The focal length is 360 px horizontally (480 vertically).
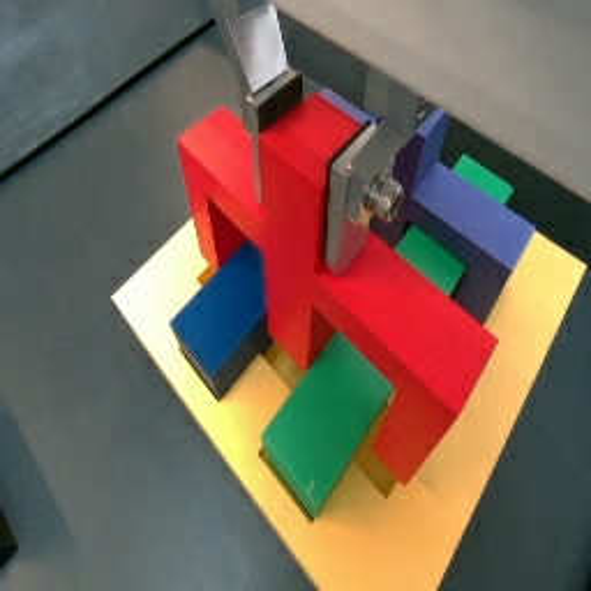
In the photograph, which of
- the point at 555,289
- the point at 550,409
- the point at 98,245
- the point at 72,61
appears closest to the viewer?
the point at 555,289

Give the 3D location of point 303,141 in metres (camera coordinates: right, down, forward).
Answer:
(0.005, -0.040, 0.124)

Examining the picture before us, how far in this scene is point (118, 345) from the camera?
292 mm

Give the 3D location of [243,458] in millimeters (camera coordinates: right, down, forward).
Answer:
(-25, 68, 199)

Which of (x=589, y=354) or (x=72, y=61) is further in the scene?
(x=72, y=61)

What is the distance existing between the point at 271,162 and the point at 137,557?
212mm

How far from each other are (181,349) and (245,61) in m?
0.15

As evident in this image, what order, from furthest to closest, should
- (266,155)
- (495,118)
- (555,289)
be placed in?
(555,289) → (266,155) → (495,118)

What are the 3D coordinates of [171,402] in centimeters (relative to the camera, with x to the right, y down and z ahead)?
(-8.8, 6.1, 27.0)

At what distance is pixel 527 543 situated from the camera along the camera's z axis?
0.22m

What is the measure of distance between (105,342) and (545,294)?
12.80 inches

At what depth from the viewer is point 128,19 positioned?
42.4cm

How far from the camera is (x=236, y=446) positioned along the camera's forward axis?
0.20 m

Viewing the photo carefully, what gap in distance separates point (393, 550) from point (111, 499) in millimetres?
185

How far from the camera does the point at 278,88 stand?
4.88 inches

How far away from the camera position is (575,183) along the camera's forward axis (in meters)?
0.06

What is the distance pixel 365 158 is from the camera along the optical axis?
4.22 inches

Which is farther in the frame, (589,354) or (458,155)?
(458,155)

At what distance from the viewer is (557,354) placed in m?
0.27

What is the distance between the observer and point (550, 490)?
0.773 ft

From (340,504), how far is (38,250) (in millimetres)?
321

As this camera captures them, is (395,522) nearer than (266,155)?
No

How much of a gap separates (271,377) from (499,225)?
148mm
